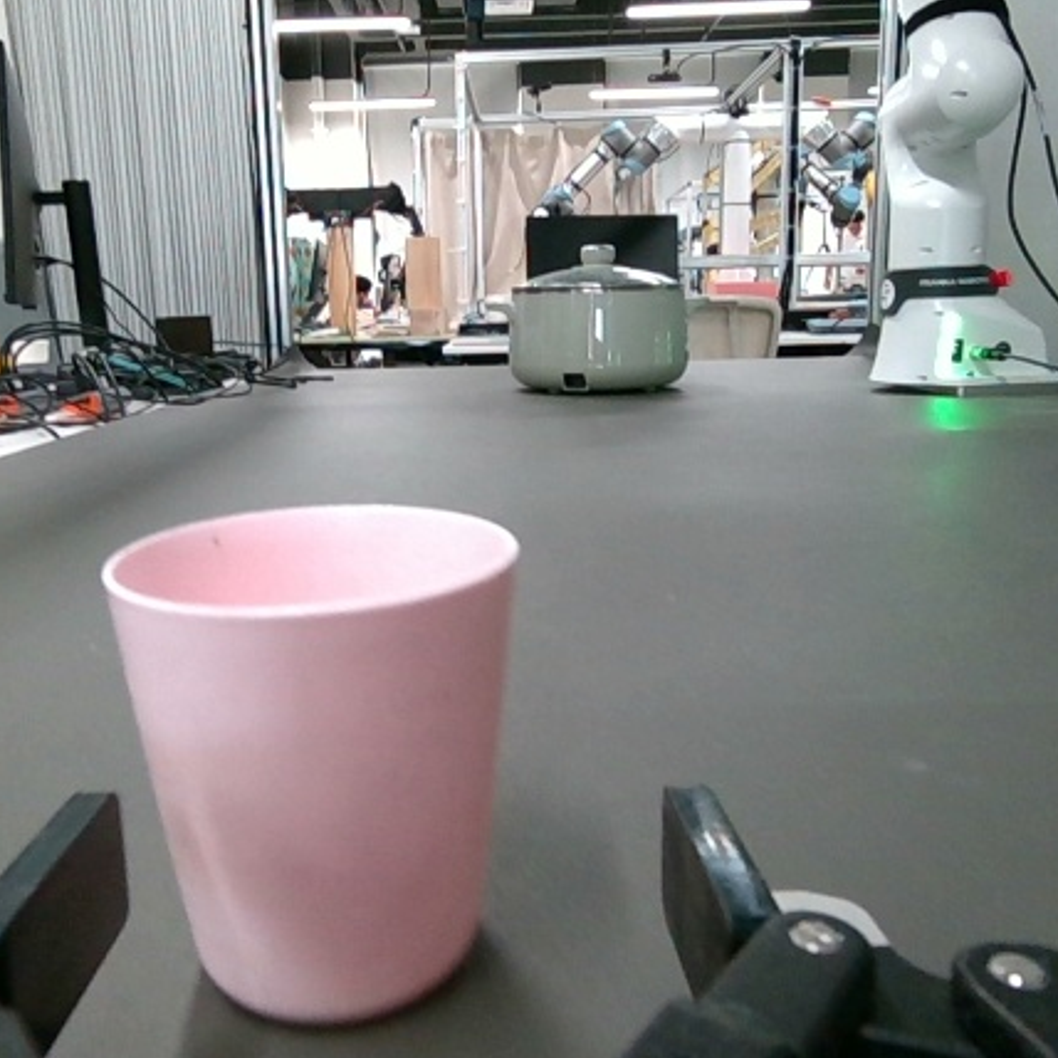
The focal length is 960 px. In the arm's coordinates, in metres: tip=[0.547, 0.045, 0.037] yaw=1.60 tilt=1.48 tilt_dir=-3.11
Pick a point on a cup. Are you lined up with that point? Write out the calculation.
Cup: at (312, 747)
Going straight down, the gripper lands at: (400, 856)
Gap right in the image: about -0.012 m
Gap up in the image: about -0.008 m (as if seen from straight overhead; perspective puts the point's pixel above the landing spot)
Image right, in the arm's axes = (cos(yaw), sin(yaw)) = (cos(1.60), sin(1.60)) = (-0.029, 1.000)
Image up, in the arm's axes = (-sin(yaw), cos(yaw)) = (-1.000, -0.029)
Move = gap right * image right + gap up * image up = -0.012 * (-0.029, 1.000) + (-0.008) * (-1.000, -0.029) = (0.008, -0.012) m
New position = tip + move = (0.547, 0.045) + (0.008, -0.012) = (0.555, 0.033) m
Length of the move = sqrt(0.008^2 + (-0.012)^2) = 0.014 m
Lined up (within 0.02 m)? 0.014 < 0.02, so yes
